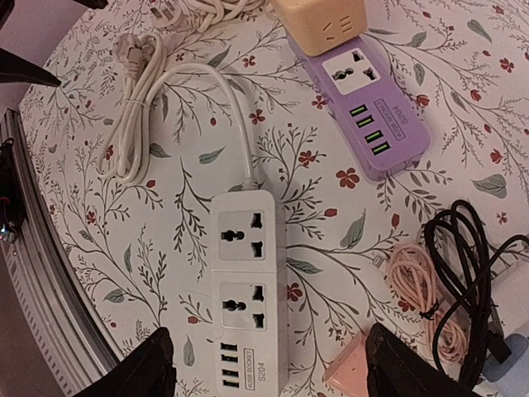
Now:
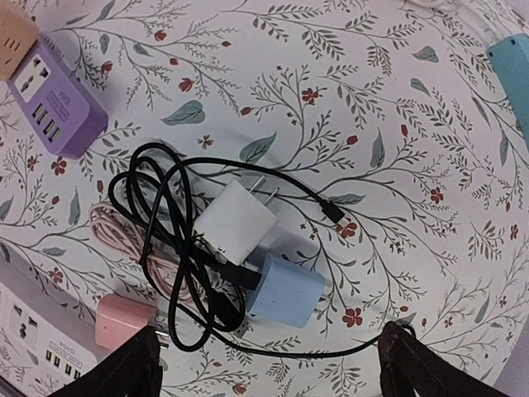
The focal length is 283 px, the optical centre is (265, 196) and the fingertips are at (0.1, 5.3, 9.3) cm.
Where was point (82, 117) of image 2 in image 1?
[422, 146]
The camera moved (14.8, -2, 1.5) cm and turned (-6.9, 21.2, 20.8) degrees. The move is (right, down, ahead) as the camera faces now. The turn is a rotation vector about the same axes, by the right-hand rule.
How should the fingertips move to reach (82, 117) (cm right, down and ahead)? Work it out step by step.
In image 1: (422, 146)
Lens distortion: too large to triangulate
Depth by eye ≈ 16.8 cm
Right of the camera ≈ -13.2 cm
Down from the camera ≈ -5.7 cm
From the fingertips = (right, down, depth) - fingertips = (-13.2, -5.7, 16.8) - (0.1, 5.3, 9.3) = (-13.3, -11.0, 7.5) cm
Between the fingers? no
